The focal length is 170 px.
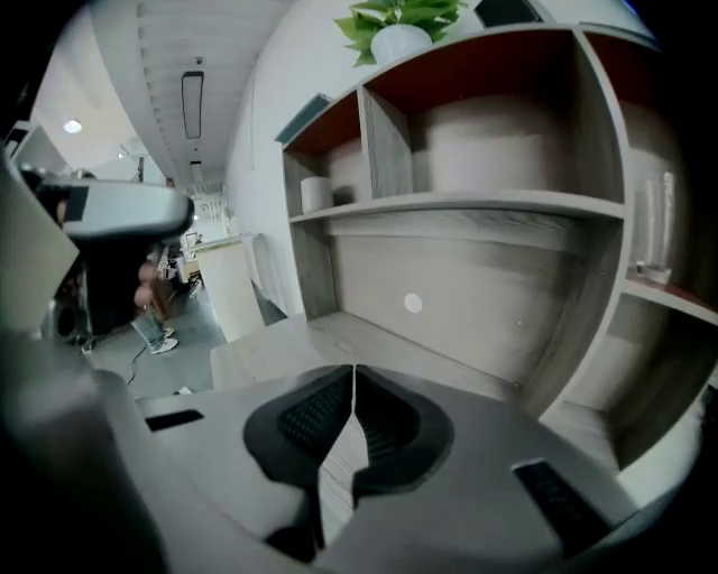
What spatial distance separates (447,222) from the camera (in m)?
0.268

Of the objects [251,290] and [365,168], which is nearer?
[365,168]

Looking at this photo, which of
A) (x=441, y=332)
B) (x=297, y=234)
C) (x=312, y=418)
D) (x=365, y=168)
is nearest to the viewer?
(x=312, y=418)

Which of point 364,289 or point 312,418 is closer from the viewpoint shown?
point 312,418

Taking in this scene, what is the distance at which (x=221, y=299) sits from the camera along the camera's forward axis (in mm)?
852

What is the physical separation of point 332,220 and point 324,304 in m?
0.287

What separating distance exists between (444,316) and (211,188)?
5.860 meters

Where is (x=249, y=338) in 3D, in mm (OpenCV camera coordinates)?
(-338, 173, 474)

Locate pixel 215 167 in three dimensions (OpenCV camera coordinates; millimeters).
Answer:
(-3263, -2721, 2783)

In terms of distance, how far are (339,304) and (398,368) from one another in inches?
13.35

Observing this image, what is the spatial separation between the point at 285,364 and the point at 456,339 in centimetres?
40.2

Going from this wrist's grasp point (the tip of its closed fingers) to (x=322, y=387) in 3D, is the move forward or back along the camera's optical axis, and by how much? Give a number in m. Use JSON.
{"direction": "back", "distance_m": 0.030}

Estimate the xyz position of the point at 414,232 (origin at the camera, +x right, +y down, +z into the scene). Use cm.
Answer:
(12.0, -10.5, 32.6)

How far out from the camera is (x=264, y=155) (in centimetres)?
85.9

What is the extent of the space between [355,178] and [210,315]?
207.1cm

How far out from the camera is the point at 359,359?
38.3cm

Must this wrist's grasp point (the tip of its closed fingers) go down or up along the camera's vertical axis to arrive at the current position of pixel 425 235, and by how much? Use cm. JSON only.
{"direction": "up", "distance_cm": 14.8}

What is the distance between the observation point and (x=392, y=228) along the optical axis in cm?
35.9

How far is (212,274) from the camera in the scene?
790mm

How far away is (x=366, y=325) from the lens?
514mm

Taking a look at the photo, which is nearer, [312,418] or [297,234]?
[312,418]

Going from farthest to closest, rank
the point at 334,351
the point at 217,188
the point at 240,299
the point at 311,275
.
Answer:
the point at 217,188, the point at 240,299, the point at 311,275, the point at 334,351

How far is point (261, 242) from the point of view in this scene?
131.5 cm

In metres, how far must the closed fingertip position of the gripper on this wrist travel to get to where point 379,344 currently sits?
0.344

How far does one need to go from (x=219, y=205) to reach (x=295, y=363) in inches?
220.34

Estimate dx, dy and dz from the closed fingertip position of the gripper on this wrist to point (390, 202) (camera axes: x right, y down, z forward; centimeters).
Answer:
(5.5, -16.4, 10.7)

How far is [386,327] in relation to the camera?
1.595ft
